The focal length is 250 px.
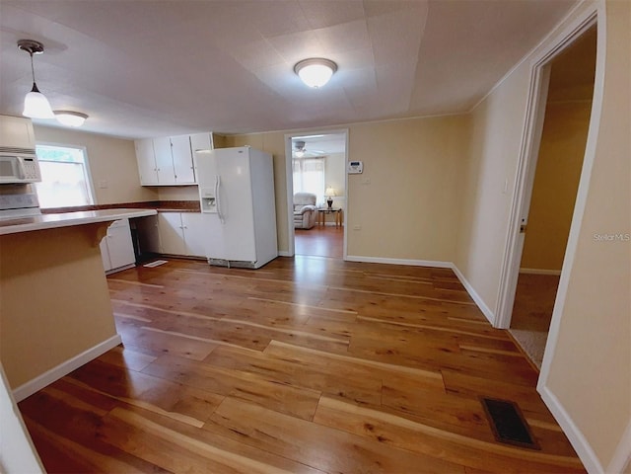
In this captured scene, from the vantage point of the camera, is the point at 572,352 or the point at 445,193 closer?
the point at 572,352

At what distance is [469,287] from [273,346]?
2.34 metres

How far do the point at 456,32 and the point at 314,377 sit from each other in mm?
2422

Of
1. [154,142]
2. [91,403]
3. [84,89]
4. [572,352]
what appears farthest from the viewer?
[154,142]

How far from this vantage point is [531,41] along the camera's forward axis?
1.68 m

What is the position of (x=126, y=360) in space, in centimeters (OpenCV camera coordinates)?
(-145, 95, 190)

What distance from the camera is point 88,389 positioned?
64.2 inches

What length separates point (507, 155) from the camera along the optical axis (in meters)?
2.17

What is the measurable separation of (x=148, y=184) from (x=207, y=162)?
1.81 m

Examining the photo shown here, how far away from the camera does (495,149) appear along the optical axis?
95.5 inches

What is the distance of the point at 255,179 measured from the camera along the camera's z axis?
3.75m

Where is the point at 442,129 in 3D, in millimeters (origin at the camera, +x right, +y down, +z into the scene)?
(1763, -1488, 3439)

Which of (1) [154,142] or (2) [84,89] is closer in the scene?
(2) [84,89]

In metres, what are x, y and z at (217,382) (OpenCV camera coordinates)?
(-0.66, 0.98, 1.67)

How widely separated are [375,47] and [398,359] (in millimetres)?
2241

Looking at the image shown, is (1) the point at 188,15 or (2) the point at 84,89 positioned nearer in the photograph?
(1) the point at 188,15

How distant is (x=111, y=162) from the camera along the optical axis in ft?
14.0

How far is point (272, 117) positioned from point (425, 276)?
9.85 ft

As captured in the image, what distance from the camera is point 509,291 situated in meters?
2.13

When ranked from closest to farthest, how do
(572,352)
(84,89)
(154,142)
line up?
1. (572,352)
2. (84,89)
3. (154,142)

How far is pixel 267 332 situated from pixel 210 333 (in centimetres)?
52

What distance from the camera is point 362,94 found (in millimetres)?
2588

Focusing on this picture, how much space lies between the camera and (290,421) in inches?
54.6
